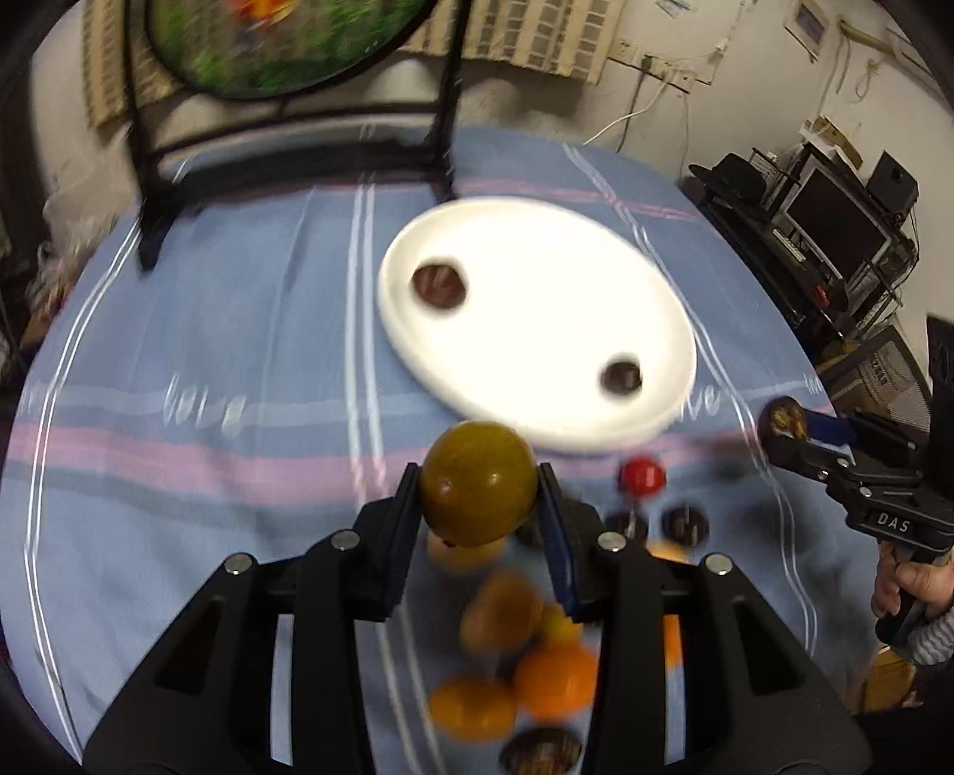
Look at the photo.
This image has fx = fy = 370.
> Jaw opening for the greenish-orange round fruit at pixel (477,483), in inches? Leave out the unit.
1.4
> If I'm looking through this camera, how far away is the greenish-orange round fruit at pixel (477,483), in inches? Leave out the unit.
4.0
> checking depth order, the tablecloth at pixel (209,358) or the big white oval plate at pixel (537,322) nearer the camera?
tablecloth
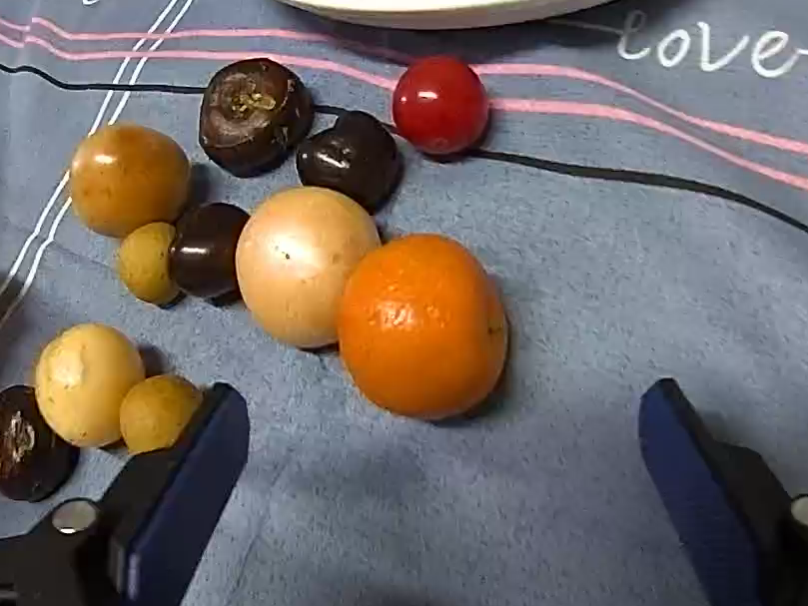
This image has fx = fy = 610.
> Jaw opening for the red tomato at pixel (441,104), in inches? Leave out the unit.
1.3
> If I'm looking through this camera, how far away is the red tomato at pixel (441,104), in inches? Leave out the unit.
7.2
